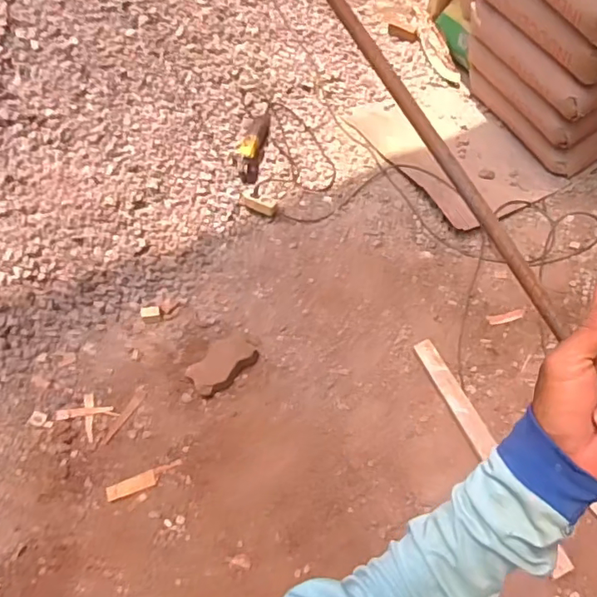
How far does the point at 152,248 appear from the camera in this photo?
2.120 meters

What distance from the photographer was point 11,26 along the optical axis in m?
2.173

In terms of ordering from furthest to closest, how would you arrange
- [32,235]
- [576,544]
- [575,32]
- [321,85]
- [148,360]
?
[321,85], [32,235], [148,360], [575,32], [576,544]

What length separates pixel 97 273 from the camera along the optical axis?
2076 millimetres

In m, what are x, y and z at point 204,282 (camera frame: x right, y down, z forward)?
(-0.320, -0.053, 2.070)

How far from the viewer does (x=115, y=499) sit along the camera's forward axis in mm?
1640

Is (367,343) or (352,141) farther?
(352,141)

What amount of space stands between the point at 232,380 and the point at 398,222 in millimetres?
835

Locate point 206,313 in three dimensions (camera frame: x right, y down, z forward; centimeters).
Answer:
(-30.3, 5.8, 200.8)

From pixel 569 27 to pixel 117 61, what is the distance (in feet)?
5.299

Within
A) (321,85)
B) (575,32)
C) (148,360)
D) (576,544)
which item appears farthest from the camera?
(321,85)

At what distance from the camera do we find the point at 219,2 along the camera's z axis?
2331 mm

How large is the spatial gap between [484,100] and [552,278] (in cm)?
90.7

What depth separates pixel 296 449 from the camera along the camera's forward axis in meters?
1.607

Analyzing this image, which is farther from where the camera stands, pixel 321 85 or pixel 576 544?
pixel 321 85

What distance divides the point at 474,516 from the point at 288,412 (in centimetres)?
134.5

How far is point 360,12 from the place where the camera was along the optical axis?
263.4cm

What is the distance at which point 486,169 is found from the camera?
2.029 m

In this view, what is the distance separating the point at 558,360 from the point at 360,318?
148.3 centimetres

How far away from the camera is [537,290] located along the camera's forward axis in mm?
353

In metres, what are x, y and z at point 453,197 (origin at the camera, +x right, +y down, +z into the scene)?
(0.602, -0.383, 1.966)

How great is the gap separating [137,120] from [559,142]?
1579mm
